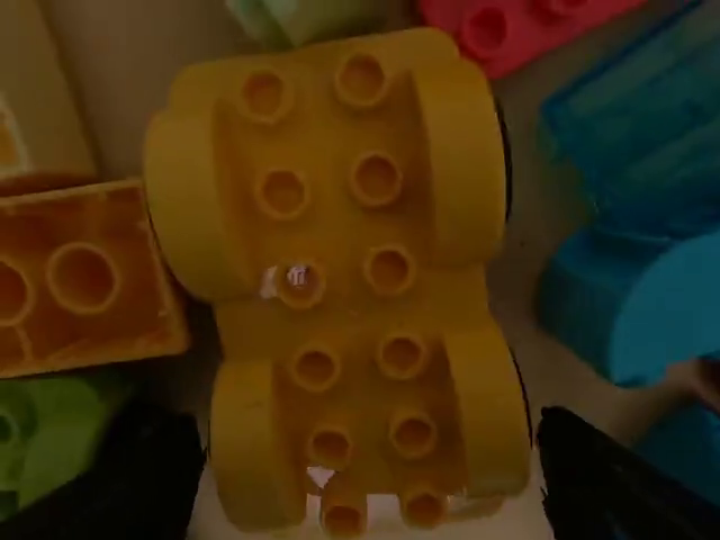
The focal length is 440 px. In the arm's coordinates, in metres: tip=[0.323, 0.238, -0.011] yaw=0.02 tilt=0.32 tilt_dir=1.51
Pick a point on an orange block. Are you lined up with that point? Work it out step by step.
Orange block: pixel (84, 279)
Where the gripper would land: (371, 433)
Offset right in the picture ~ -0.053 m
Offset up in the picture ~ 0.036 m
Picture right, in the arm's axes = (cos(yaw), sin(yaw)) = (cos(0.02), sin(0.02)) = (1.000, 0.020)
Picture up, in the arm's axes = (-sin(yaw), cos(yaw)) = (-0.020, 1.000)
Move = offset right * picture right + offset up * picture up = -0.053 * (1.000, 0.020) + 0.036 * (-0.020, 1.000) = (-0.054, 0.035) m
New position = tip + move = (0.323, 0.238) + (-0.054, 0.035) = (0.269, 0.273) m
Distance to move = sqrt((-0.054)**2 + 0.035**2) = 0.064 m
Lined up (within 0.02 m)? 0.064 >= 0.02, so no
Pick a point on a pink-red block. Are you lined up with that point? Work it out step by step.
Pink-red block: pixel (529, 25)
Where the gripper would land: (371, 433)
Offset right in the picture ~ 0.030 m
Offset up in the picture ~ 0.082 m
Picture right, in the arm's axes = (cos(yaw), sin(yaw)) = (cos(0.02), sin(0.02)) = (1.000, 0.020)
Picture up, in the arm's axes = (-sin(yaw), cos(yaw)) = (-0.020, 1.000)
Move = offset right * picture right + offset up * picture up = 0.030 * (1.000, 0.020) + 0.082 * (-0.020, 1.000) = (0.028, 0.083) m
New position = tip + move = (0.323, 0.238) + (0.028, 0.083) = (0.351, 0.321) m
Distance to move = sqrt(0.028**2 + 0.083**2) = 0.088 m
Lined up (within 0.02 m)? 0.088 >= 0.02, so no
